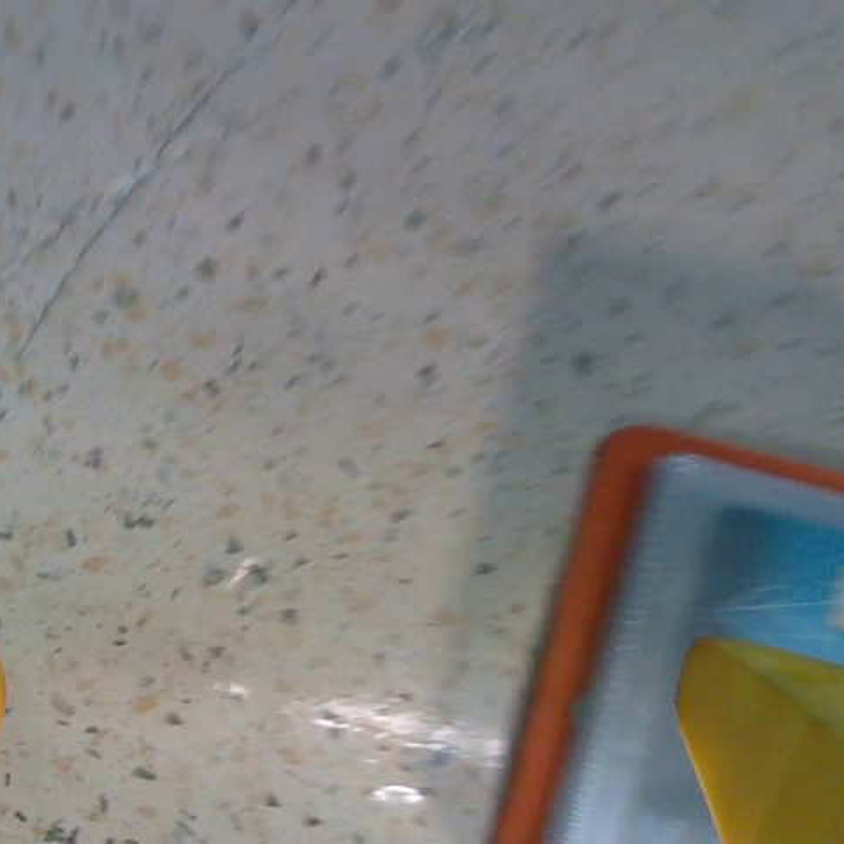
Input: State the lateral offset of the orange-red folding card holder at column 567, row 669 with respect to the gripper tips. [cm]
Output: It's 4.2 cm to the right.
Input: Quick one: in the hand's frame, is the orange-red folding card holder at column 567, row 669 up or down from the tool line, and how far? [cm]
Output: The gripper should go 2.3 cm down.
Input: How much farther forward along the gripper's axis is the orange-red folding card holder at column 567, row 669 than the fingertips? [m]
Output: 0.023 m in the pointing direction.
